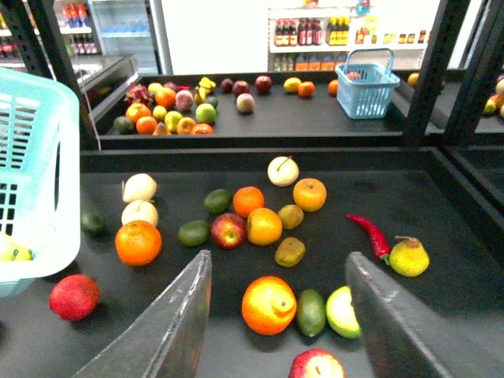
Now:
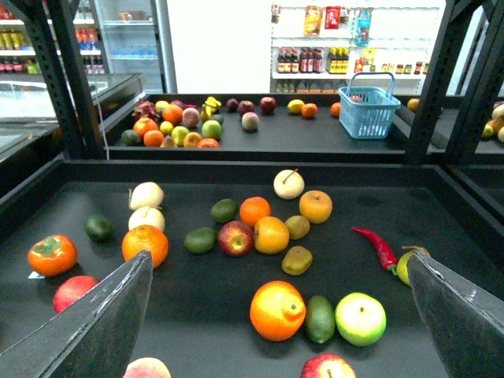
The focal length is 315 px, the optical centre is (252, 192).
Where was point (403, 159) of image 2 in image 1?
[401, 142]
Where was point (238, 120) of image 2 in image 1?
[233, 101]
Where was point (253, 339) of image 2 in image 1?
[246, 332]
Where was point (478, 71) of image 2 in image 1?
[479, 48]
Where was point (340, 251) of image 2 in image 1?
[334, 241]
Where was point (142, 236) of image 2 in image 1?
[134, 233]
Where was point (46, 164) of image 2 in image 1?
hidden
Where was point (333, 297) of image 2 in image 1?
[325, 289]
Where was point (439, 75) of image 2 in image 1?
[438, 53]
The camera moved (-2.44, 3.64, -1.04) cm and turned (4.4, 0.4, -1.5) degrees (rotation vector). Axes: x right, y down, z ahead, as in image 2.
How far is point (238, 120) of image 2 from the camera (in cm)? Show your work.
Same point in image 1: (233, 101)
Lens distortion: small
Without the rotation = (233, 101) rotated by (-4.4, -0.4, 1.5) degrees = (233, 126)
Parallax in y = 126 - 120 = 6 px, too small to triangulate
Estimated depth: about 157.7 cm
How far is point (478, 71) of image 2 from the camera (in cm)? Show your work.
Same point in image 1: (479, 48)
Lens distortion: small
Without the rotation = (479, 48) rotated by (-4.4, -0.4, 1.5) degrees = (472, 83)
Parallax in y = 83 - 71 = 12 px
Pixels from centre = 83 - 192 = -109 px
Depth = (focal length * move down - pixels from centre * move ahead) / parallax = (315 * 3.64 - (-109) * (-1.04)) / 12 = (1146.6 - 113.36) / 12 = 1033.24 / 12 = 86.1 cm
